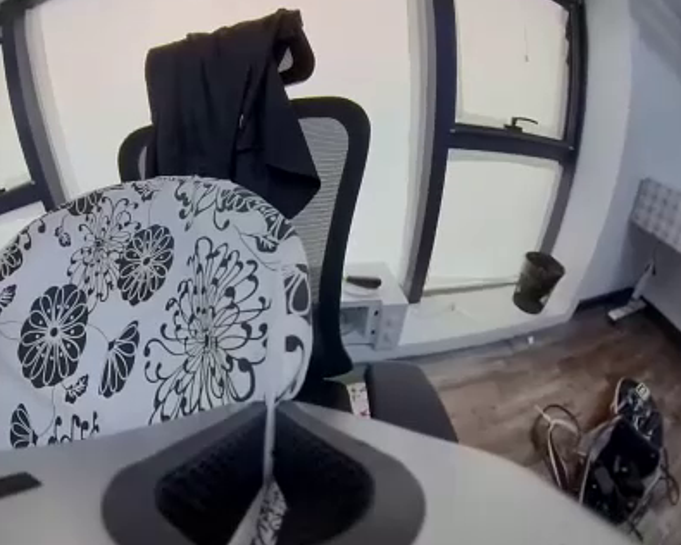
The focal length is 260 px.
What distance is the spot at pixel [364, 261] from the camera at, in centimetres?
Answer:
It's roughly 117.0 cm from the lens.
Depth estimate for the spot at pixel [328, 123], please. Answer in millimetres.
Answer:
Approximately 387 mm.
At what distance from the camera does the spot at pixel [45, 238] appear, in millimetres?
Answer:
122 mm.
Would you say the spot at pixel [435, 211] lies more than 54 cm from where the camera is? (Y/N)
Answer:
Y
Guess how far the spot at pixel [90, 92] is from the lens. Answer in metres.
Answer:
The depth is 0.573 m.
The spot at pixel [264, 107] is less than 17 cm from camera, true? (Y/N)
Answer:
N
